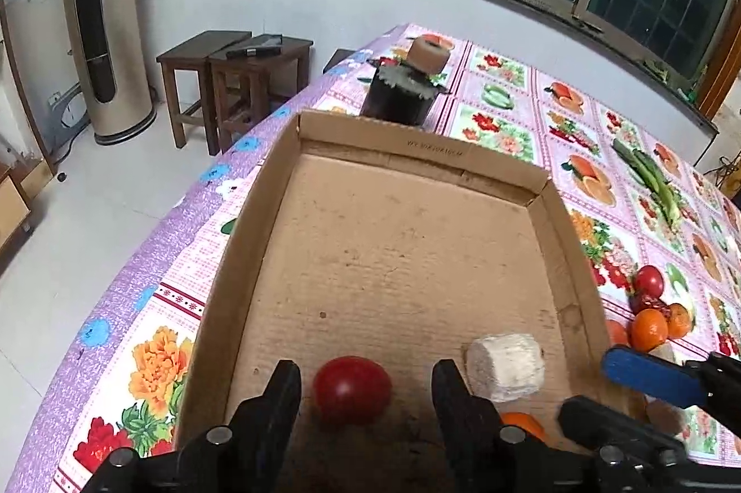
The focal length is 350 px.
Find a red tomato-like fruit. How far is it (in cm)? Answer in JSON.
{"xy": [353, 389], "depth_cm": 13.2}
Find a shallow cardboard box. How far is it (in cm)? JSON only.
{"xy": [390, 244], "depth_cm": 21.4}
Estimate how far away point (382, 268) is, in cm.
20.2
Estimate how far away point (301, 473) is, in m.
0.133
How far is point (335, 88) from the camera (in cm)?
31.1
